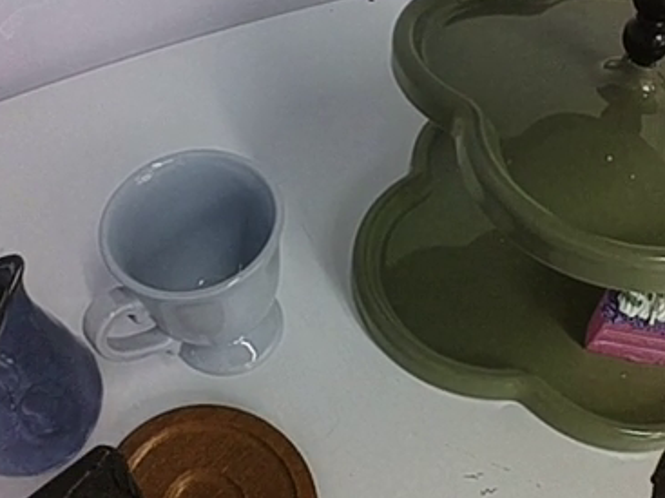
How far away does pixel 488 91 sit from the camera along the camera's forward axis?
272 millimetres

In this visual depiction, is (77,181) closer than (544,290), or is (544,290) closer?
(544,290)

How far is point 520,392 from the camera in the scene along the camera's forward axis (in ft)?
1.017

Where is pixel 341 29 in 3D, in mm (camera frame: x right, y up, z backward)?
(6, 197, -531)

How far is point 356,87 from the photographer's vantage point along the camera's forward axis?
0.479m

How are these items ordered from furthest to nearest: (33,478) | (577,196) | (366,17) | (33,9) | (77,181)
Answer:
(366,17), (33,9), (77,181), (33,478), (577,196)

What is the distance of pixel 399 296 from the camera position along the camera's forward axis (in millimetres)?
351

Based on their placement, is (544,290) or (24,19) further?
(24,19)

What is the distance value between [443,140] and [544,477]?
240mm

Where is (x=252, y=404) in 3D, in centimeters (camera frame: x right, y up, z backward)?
(-4.3, -8.3, -32.2)

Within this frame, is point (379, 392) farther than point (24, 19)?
No

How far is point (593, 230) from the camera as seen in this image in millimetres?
216

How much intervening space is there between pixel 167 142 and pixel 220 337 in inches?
7.98

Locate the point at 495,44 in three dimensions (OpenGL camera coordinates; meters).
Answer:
(0.083, 0.105, -0.297)

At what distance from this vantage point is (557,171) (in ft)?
0.786

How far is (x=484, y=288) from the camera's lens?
0.352 meters

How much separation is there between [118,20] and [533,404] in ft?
1.495

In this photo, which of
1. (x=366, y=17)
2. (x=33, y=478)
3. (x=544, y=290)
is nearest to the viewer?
(x=33, y=478)

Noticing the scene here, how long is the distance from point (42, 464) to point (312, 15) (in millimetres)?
440

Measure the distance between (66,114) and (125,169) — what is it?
0.313 ft

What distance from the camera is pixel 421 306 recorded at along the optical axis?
1.133 feet

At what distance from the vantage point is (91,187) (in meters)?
0.420

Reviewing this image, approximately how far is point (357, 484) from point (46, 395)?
160 mm
